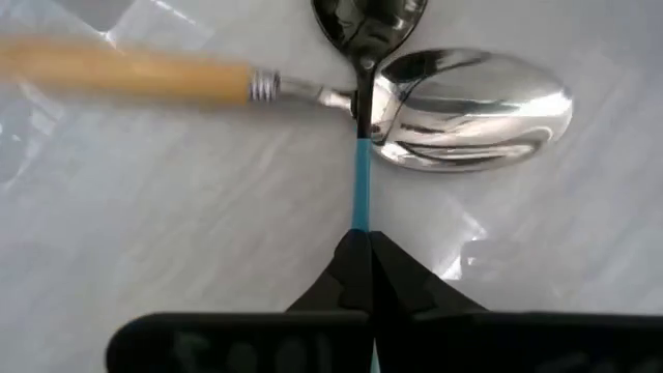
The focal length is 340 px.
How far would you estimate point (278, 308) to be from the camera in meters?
0.109

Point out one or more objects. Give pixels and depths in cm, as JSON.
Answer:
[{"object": "orange-handled spoon", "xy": [125, 70], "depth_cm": 11.0}, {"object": "silver spoon", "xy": [471, 108], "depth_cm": 10.8}]

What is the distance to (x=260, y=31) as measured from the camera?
0.114m

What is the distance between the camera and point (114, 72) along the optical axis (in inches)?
4.33

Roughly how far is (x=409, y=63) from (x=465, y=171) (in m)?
0.040

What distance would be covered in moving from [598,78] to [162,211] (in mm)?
150

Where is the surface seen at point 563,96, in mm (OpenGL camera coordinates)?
(74, 30, -108)

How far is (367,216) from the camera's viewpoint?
0.354 ft

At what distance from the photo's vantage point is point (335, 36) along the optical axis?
0.364ft

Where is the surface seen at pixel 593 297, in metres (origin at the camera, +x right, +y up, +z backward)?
(0.082, -0.034, -0.105)

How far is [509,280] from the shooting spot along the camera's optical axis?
0.349 feet

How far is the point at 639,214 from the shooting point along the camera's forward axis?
0.349ft

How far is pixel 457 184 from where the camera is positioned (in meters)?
0.109

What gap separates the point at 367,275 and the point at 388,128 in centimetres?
5.3

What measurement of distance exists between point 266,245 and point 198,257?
0.91 inches
